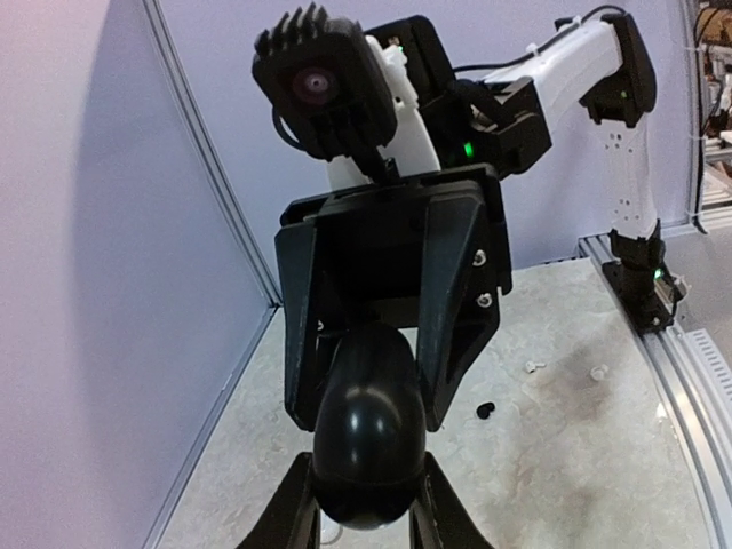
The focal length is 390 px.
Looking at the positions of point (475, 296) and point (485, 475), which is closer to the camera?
point (475, 296)

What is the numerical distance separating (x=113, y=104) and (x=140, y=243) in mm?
254

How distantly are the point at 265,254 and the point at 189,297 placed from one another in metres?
0.26

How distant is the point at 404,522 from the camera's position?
1.282ft

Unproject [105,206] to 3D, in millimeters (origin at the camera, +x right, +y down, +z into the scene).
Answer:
(-407, -99, 520)

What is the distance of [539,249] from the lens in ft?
2.59

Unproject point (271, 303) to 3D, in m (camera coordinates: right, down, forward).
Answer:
(-0.226, 0.086, 0.948)

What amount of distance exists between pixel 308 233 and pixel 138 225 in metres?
0.56

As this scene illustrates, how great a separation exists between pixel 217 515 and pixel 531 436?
0.44 m

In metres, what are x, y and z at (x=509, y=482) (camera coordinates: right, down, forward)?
(0.173, 0.251, 0.391)

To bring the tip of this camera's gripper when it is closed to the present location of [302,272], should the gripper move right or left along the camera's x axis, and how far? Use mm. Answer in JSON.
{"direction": "left", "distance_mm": 23}

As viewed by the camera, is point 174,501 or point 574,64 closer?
point 574,64

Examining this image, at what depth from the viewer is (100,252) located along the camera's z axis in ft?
1.64

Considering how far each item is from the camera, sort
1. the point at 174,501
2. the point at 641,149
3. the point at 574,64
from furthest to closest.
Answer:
the point at 174,501 → the point at 641,149 → the point at 574,64

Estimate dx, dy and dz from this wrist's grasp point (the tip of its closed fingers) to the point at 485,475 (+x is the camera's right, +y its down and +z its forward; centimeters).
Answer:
(14.8, 19.6, 31.8)

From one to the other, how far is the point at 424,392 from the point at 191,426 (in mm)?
646

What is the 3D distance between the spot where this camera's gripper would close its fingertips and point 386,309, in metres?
0.10

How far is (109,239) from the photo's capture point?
52.1 centimetres

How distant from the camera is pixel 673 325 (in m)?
0.48

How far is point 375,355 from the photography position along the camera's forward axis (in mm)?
102

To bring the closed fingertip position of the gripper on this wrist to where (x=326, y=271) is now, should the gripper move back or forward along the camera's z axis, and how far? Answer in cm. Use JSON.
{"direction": "forward", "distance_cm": 6.4}

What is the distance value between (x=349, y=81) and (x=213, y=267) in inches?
28.46

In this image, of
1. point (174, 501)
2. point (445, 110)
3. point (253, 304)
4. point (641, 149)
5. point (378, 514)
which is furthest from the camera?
point (253, 304)

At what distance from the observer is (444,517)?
0.210ft

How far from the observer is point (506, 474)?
40.2 centimetres

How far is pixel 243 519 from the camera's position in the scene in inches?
17.40
